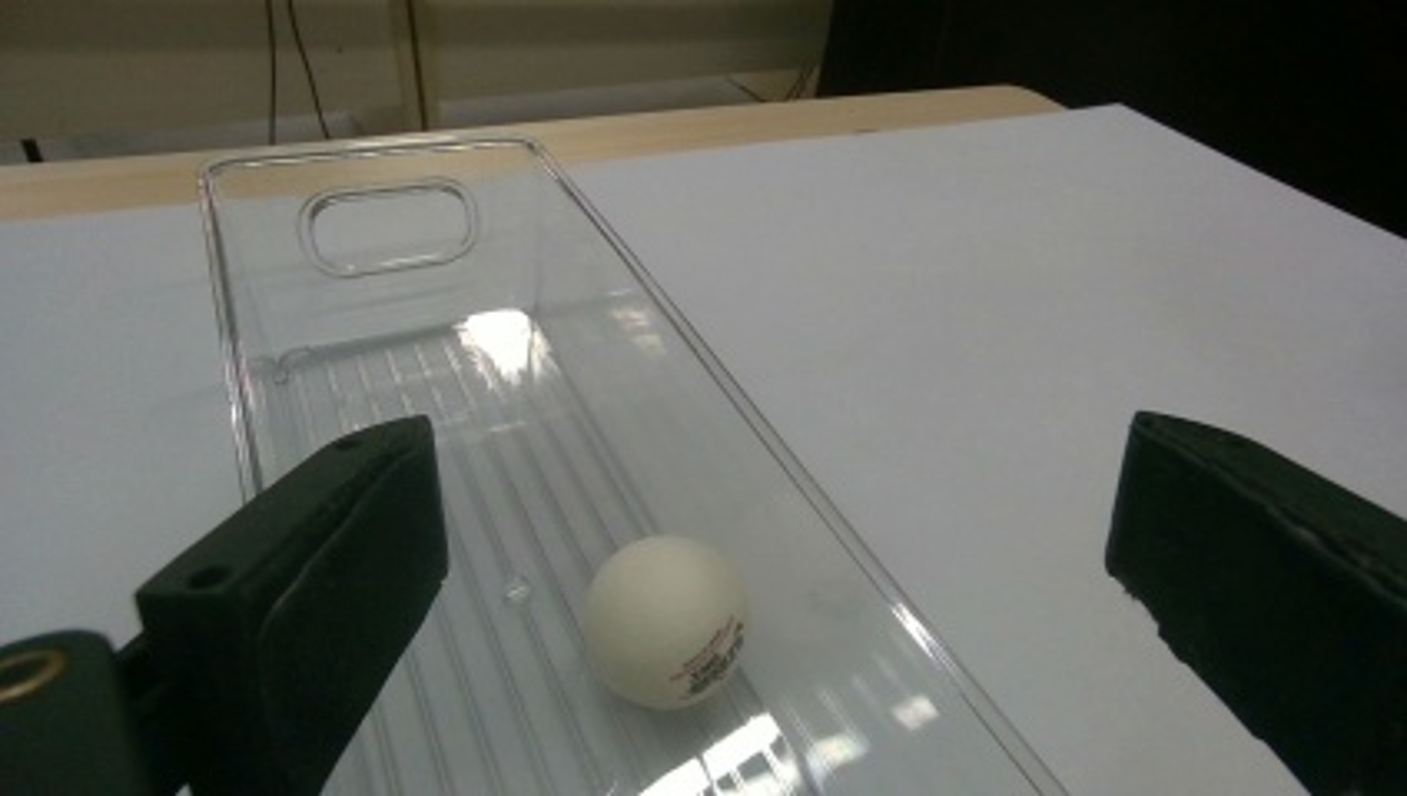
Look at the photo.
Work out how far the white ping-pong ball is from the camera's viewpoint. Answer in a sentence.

That's 160mm.

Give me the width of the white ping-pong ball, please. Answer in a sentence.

My estimate is 38mm.

